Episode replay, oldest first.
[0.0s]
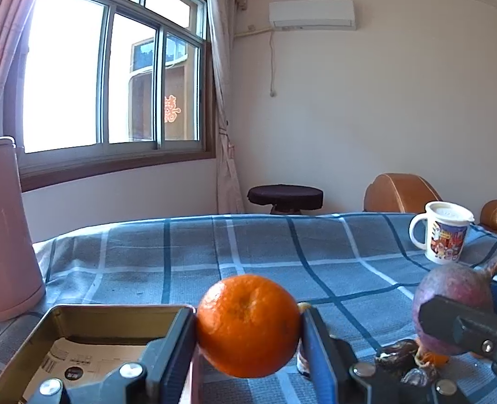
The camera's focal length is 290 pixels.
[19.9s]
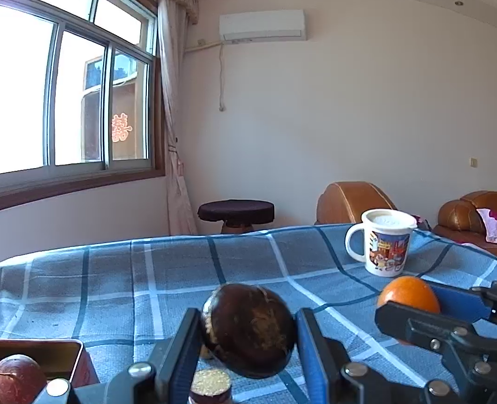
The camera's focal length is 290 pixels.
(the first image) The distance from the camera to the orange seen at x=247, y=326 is 10.0 cm.
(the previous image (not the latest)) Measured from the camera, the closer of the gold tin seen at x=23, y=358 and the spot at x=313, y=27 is the gold tin seen at x=23, y=358.
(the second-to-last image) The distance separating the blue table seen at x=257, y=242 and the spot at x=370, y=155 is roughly 225.4 cm.
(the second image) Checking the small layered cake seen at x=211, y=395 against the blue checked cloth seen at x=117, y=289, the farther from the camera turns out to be the blue checked cloth.
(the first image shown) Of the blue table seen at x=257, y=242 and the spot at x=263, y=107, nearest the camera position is the blue table seen at x=257, y=242.
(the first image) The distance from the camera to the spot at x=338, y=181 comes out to 250.1 cm.
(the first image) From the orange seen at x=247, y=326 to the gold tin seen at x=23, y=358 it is 20.2 cm.
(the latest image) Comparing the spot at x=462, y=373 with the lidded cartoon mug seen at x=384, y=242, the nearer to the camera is the spot at x=462, y=373.
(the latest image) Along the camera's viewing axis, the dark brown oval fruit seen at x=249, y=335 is 9.7 cm out.
